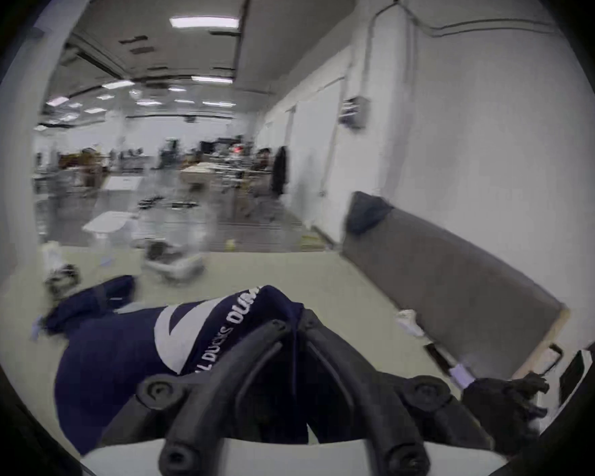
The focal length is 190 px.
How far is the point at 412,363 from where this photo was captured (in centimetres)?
45.6

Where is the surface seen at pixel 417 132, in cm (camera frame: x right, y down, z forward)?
(131.2, -114.2, 162.5)

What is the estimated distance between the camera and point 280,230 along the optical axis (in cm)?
276.5

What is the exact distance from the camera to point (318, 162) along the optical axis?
277.0 centimetres

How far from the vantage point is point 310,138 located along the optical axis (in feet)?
9.90

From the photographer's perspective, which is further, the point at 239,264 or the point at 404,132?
the point at 404,132

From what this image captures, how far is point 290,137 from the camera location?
404.6 cm

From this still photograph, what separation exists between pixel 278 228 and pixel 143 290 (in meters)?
2.35

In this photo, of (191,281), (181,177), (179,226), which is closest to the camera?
(191,281)

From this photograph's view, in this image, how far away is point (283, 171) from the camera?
2.81m

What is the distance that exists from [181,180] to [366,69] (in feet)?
14.47

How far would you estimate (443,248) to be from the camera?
1.840ft

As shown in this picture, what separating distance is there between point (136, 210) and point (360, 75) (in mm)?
3869

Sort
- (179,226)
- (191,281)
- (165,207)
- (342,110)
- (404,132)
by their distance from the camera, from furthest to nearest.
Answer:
(165,207) → (179,226) → (342,110) → (404,132) → (191,281)

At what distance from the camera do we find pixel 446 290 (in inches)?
20.93

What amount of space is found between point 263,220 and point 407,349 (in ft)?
9.12

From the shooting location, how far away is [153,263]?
610 mm

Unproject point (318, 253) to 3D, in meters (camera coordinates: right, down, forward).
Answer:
(0.121, 0.094, 1.124)

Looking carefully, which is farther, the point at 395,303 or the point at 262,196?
the point at 262,196

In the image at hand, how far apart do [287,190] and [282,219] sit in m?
1.02

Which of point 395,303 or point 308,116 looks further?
point 308,116

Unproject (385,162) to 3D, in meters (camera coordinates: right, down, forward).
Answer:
(0.868, -0.741, 1.669)

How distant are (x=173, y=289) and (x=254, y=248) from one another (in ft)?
5.03
